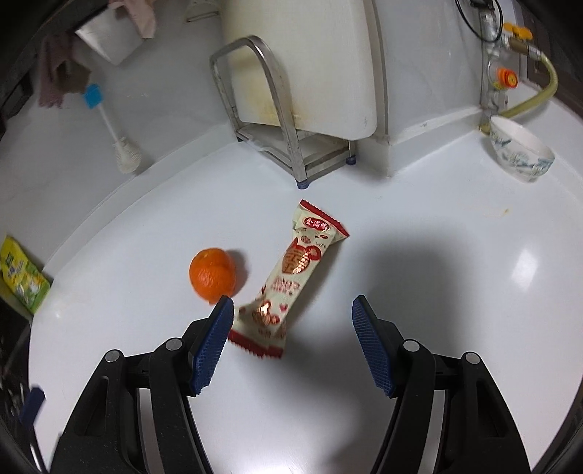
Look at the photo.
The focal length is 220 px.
Tell me the distance from the viewpoint to the spot at <252, 350>.
Options: 372 millimeters | 77 millimeters | 130 millimeters | 220 millimeters
-> 130 millimeters
How much is the distance from the spot at <333, 243> to the spot at <283, 121>?
Options: 117 millimeters | 78 millimeters
-> 117 millimeters
What is the distance between the camera and the spot at <283, 121>?
Options: 380 millimeters | 818 millimeters | 177 millimeters
-> 177 millimeters
Tell me the distance from the viewpoint to the spot at <246, 74>.
Options: 206 millimeters | 94 millimeters
-> 206 millimeters
Check whether the spot at <369, 358> lies at a greater depth than the spot at <222, 227>.
Options: Yes | No
-> No
How far into the scene is the spot at <205, 93>, counting from the camera?
Options: 585 millimeters | 833 millimeters | 410 millimeters | 288 millimeters
-> 288 millimeters
Estimate depth: the spot at <333, 243>.
Options: 184 millimeters | 335 millimeters
-> 184 millimeters
